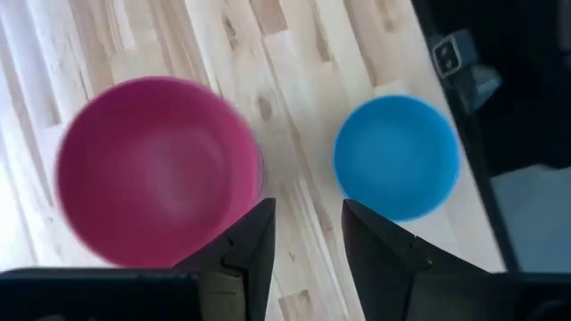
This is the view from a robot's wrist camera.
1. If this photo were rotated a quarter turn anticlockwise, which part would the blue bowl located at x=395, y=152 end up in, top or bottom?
top
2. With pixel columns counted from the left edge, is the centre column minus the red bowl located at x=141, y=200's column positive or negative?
positive
